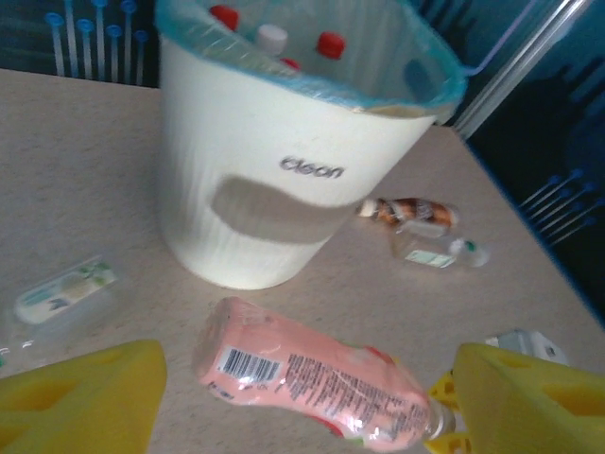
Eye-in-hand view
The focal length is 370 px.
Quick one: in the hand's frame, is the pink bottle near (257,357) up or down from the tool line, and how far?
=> 96 mm down
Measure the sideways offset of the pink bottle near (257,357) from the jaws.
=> 30 mm left
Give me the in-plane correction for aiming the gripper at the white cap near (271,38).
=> 41 mm left, 74 mm up
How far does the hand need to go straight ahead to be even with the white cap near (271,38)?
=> 370 mm
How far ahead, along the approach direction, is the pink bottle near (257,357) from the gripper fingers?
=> 92 mm
